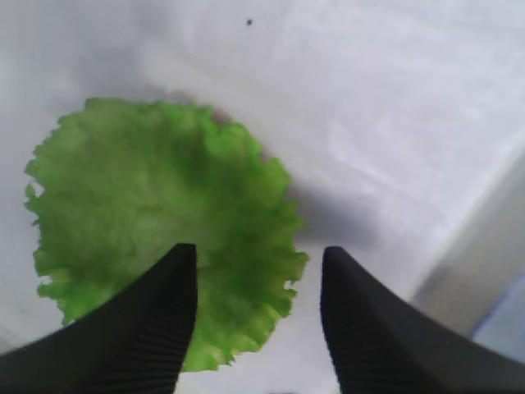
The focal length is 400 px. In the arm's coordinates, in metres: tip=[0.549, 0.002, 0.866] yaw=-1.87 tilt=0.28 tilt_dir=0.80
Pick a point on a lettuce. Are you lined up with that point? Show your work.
Lettuce: at (156, 222)
Going straight down, the gripper lands at: (279, 238)
Error right in the image ≈ -0.043 m
Error up in the image ≈ 0.006 m
Image right, in the arm's axes = (cos(yaw), sin(yaw)) = (cos(-1.87), sin(-1.87)) = (-0.295, -0.956)
Image up, in the arm's axes = (-sin(yaw), cos(yaw)) = (0.956, -0.295)
Move = error right · image right + error up · image up = -0.043 · (-0.295, -0.956) + 0.006 · (0.956, -0.295) = (0.018, 0.039) m
Target = tip + move = (0.549, 0.002) + (0.018, 0.039) = (0.567, 0.041) m
Distance to move = √(0.018² + 0.039²) = 0.043 m
Lined up (within 0.02 m)? 0.043 ≥ 0.02, so no
